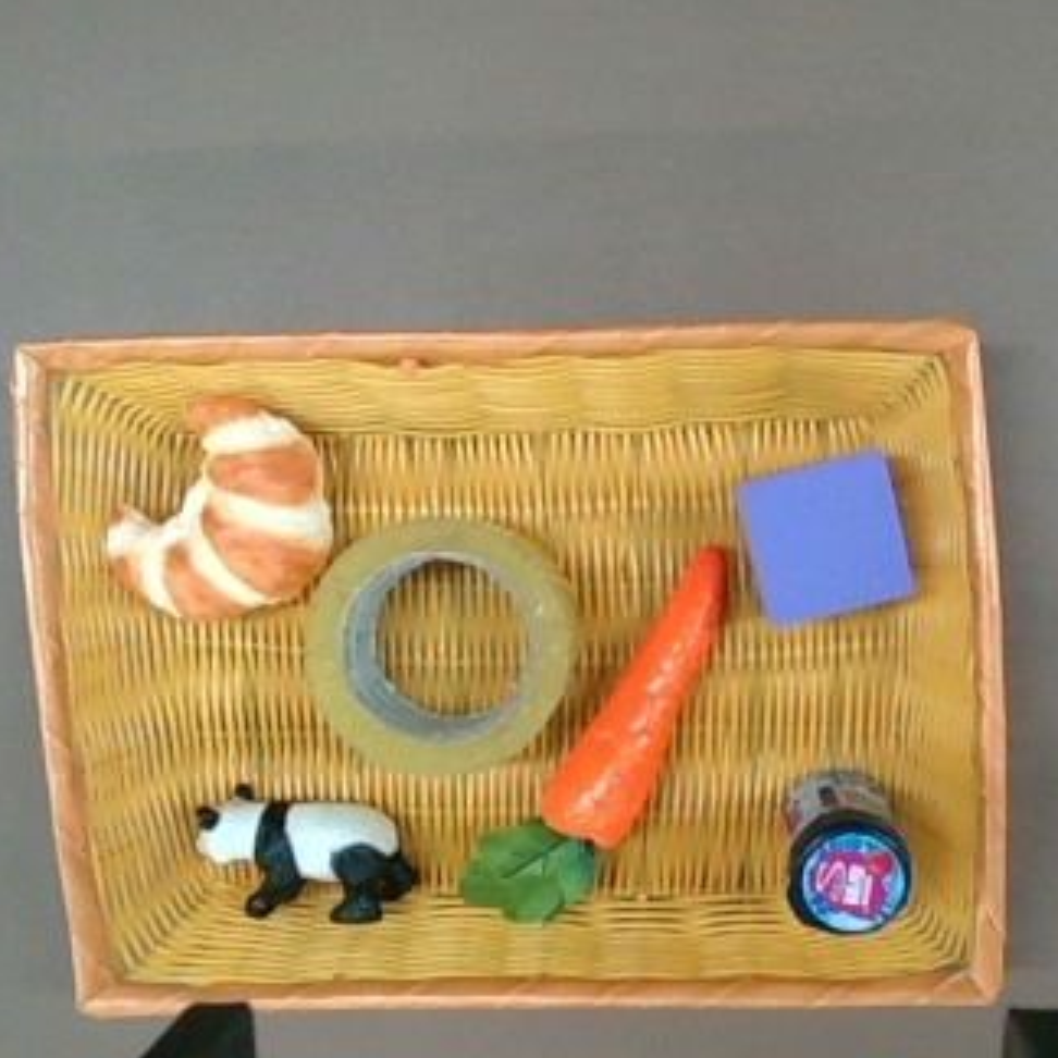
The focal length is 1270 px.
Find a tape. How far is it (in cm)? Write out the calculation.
Position in the image: (341, 654)
Edge pixels: (307, 673), (576, 620)
Size in the image = sqrt((576 - 307)^2 + (673 - 620)^2) = 274 px
True size ≈ 11.7 cm
Distance from the camera = focal length * true size / size in the image = 1270 * 11.7 / 274 = 54.2 cm
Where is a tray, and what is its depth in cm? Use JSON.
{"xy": [507, 351], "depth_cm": 51.5}
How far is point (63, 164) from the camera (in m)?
0.57
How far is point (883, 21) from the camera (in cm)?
56.0
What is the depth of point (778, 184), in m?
0.57
